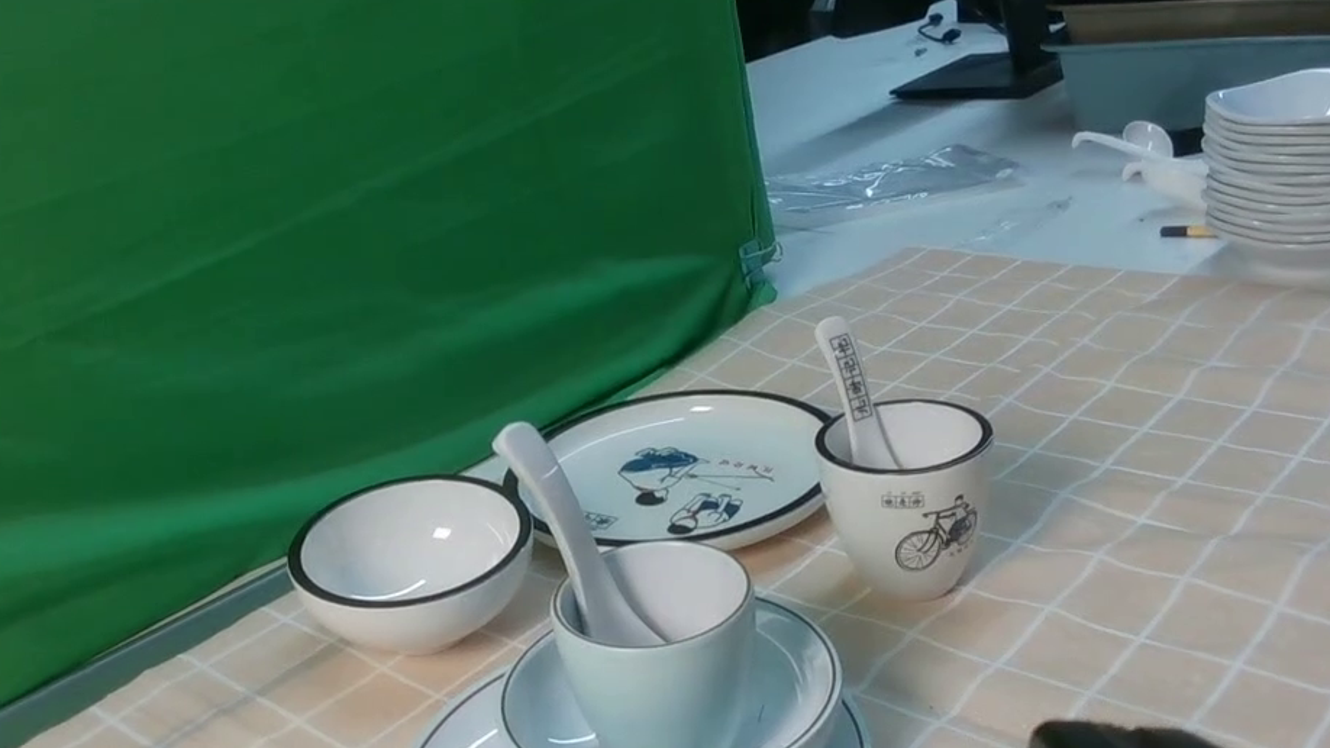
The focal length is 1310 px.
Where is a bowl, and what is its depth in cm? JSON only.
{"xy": [412, 554], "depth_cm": 63.9}
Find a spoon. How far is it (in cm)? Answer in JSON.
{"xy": [617, 626], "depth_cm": 47.9}
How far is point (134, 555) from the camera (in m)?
0.660
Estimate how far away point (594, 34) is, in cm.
81.6
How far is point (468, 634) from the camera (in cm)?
62.3
